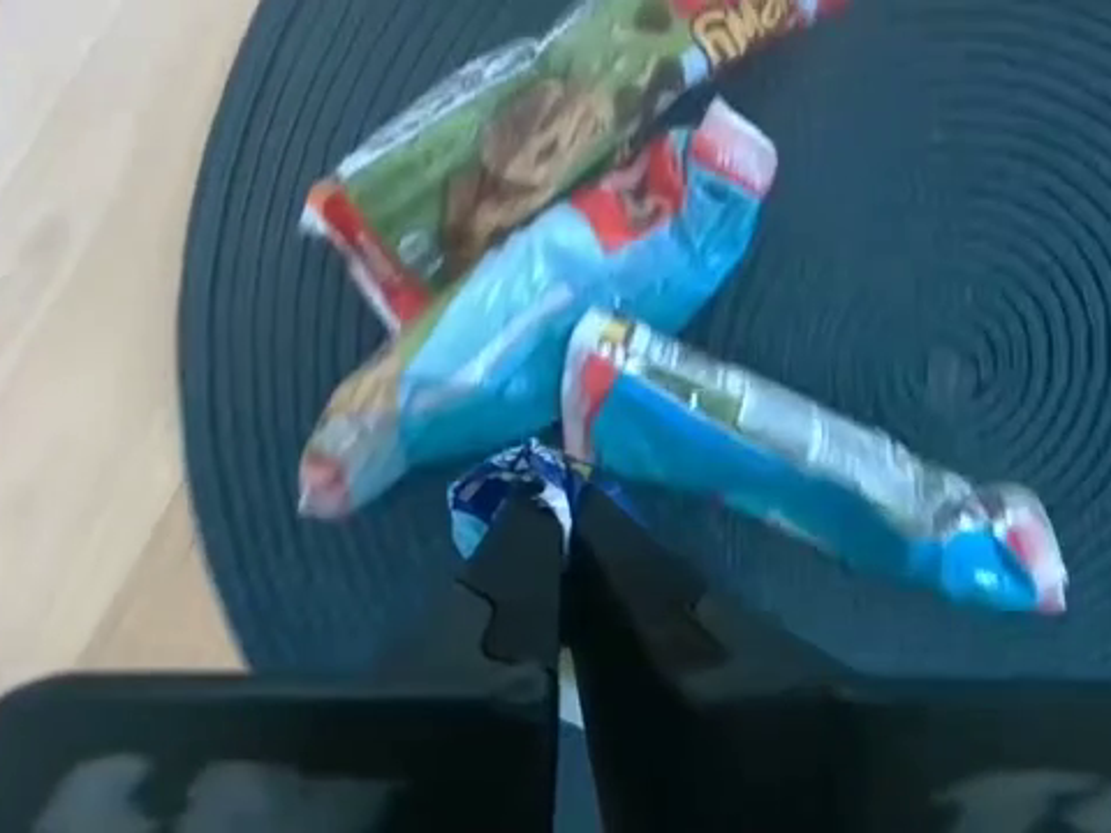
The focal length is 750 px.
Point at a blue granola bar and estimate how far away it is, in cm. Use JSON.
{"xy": [797, 463], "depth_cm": 15.6}
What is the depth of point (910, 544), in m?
0.159
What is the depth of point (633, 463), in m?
0.160
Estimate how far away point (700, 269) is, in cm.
16.3
